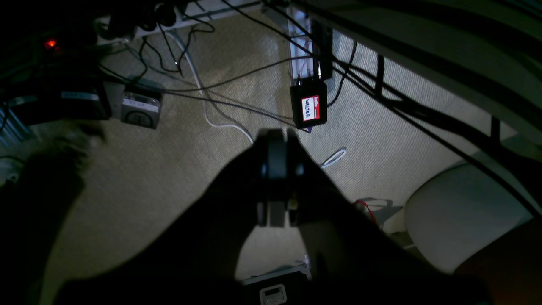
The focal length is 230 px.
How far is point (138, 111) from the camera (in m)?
0.585
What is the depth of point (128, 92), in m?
0.567
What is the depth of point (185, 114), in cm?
62.8
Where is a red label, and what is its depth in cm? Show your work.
Position in the image: (309, 105)
Endpoints: (310, 96), (311, 120)
Size in the image = √((311 − 310)² + (120 − 96)²) = 24 px
Physical size ≈ 6.9 cm
Distance from the camera = focal length × physical size / size in the image = 230 × 6.9 / 24 = 66.1 cm
